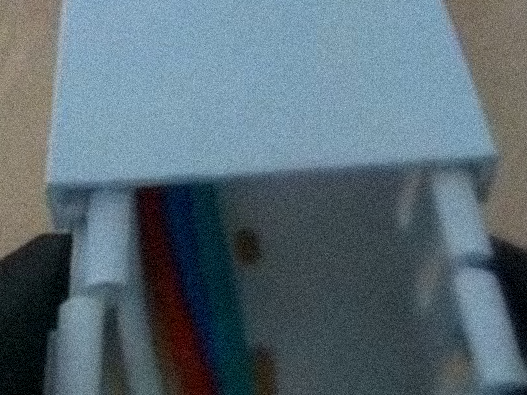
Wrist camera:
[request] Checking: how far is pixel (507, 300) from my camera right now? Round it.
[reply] Around 4 inches.
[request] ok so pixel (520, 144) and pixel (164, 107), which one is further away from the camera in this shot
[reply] Pixel (520, 144).
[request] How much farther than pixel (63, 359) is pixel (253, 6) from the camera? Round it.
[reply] Around 1 inch.
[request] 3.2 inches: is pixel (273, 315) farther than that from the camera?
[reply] Yep.
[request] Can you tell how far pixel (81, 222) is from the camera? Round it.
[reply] Around 4 inches.
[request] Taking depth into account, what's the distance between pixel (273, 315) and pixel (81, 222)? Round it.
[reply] Around 2 inches.
